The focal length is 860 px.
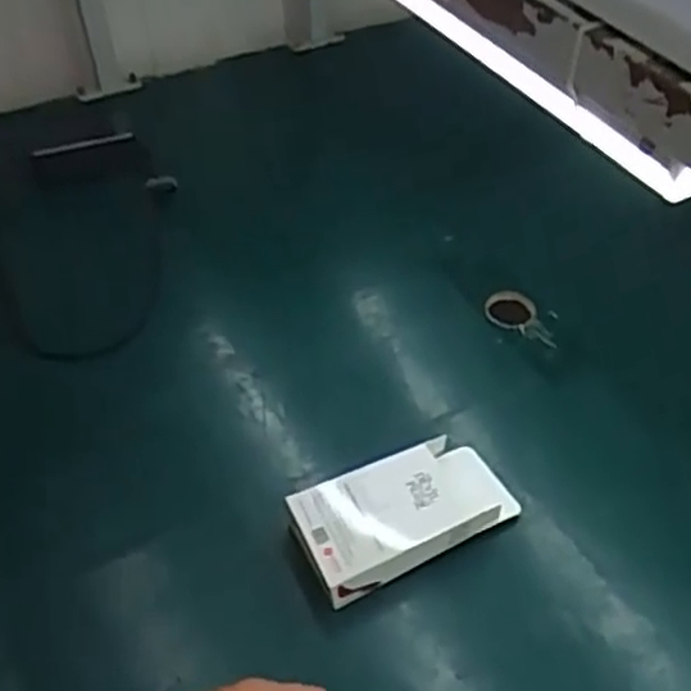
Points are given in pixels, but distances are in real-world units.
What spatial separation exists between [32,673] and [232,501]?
201 millimetres

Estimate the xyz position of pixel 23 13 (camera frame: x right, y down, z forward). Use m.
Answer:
(-0.418, -0.436, 1.191)

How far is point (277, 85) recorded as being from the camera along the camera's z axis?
125.3 centimetres

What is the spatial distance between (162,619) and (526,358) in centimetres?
44.3

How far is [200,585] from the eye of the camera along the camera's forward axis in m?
0.732

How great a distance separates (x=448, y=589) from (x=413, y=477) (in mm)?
98

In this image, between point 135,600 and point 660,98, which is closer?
point 660,98

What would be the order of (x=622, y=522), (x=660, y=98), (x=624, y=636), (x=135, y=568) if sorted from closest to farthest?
1. (x=660, y=98)
2. (x=624, y=636)
3. (x=135, y=568)
4. (x=622, y=522)

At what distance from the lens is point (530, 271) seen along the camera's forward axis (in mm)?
907

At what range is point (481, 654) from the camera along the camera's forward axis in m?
0.674

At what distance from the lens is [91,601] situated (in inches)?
28.61

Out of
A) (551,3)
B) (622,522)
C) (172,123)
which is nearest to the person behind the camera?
(551,3)

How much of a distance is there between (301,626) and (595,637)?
238 millimetres

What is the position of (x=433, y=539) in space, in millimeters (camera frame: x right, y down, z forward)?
(74, 161, 709)

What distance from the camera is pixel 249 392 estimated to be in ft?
2.792

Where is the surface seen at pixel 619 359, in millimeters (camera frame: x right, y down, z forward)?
(272, 14, 829)

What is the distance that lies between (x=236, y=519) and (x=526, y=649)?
0.271 metres

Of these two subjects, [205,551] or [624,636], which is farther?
[205,551]

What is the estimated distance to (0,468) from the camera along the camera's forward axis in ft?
2.856

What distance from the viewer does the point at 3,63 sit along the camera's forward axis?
48.65 inches

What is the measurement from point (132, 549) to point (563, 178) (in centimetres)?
51.9

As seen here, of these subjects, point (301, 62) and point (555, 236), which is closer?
point (555, 236)

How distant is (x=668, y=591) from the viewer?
826 mm
